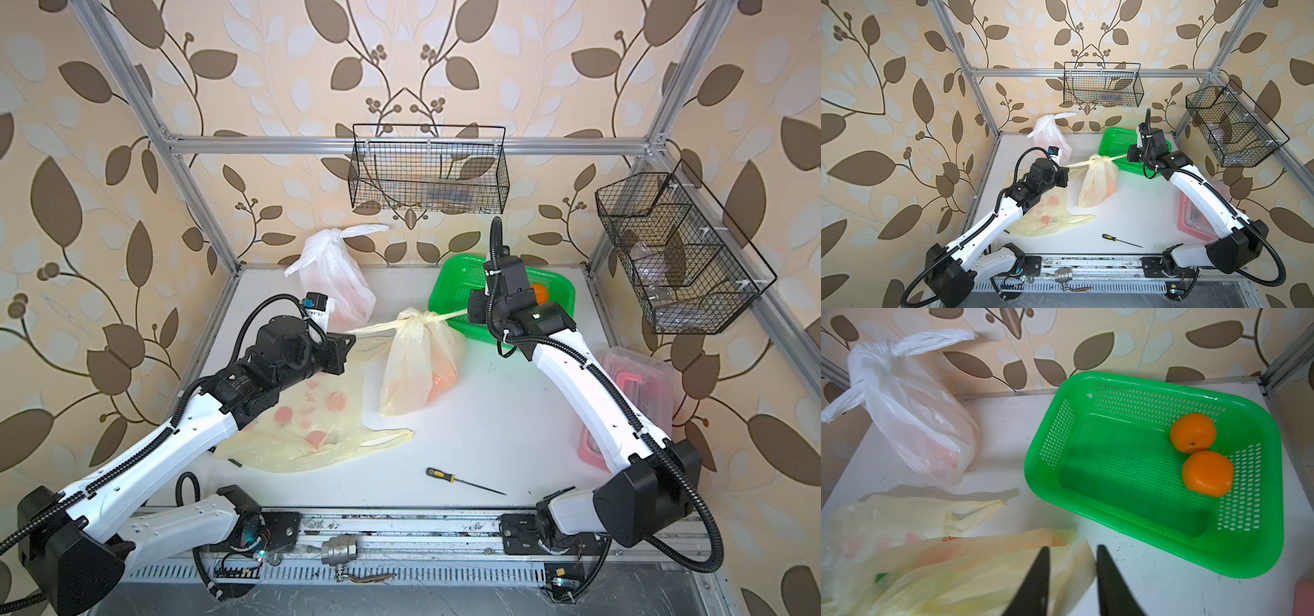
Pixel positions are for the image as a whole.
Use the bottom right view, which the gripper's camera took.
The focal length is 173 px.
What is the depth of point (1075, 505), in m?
0.282
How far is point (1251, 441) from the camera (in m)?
0.290
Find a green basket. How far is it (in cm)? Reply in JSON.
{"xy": [1154, 388], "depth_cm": 33.3}
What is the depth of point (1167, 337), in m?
0.375
